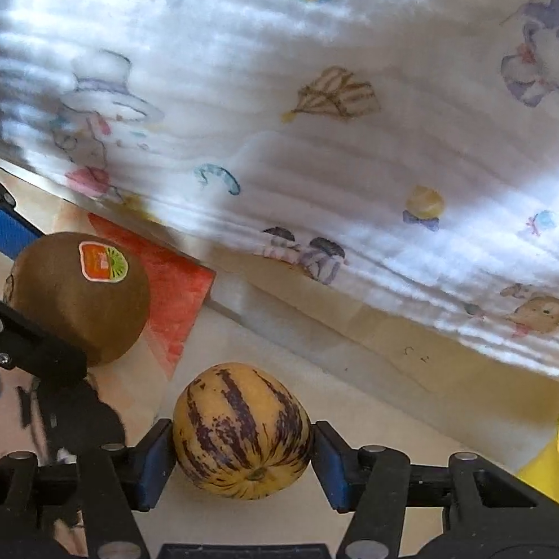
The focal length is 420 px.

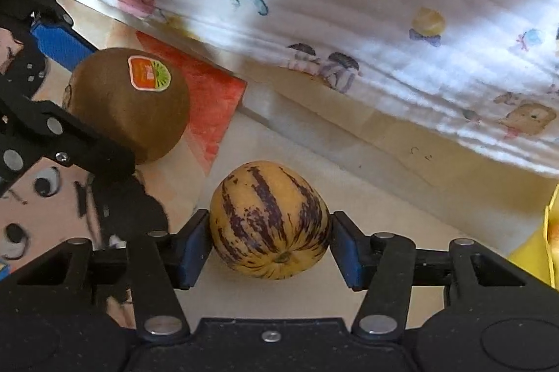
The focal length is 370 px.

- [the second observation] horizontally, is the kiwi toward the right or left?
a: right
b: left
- b: left
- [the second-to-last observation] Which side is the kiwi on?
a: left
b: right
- a: left
